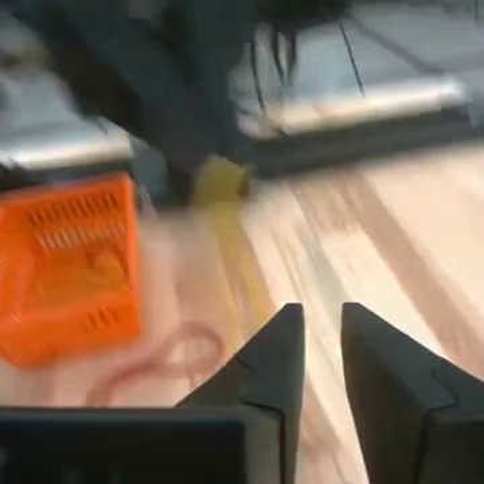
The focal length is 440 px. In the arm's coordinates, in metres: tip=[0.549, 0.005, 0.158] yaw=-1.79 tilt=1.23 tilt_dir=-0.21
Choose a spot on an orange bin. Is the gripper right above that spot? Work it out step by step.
Orange bin: pixel (32, 284)
Going straight down, the gripper lands: below the picture
Offset right in the picture ≈ -0.224 m
Offset up in the picture ≈ 0.184 m
Picture right, in the arm's axes = (cos(yaw), sin(yaw)) = (cos(-1.79), sin(-1.79)) = (-0.217, -0.976)
Picture up, in the arm's axes = (-sin(yaw), cos(yaw)) = (0.976, -0.217)
Move = offset right × picture right + offset up × picture up = -0.224 × (-0.217, -0.976) + 0.184 × (0.976, -0.217) = (0.228, 0.179) m
New position = tip + move = (0.549, 0.005) + (0.228, 0.179) = (0.777, 0.184) m
Length of the move = √(0.228² + 0.179²) = 0.290 m
Lined up (within 0.02 m)? 0.290 ≥ 0.02, so no
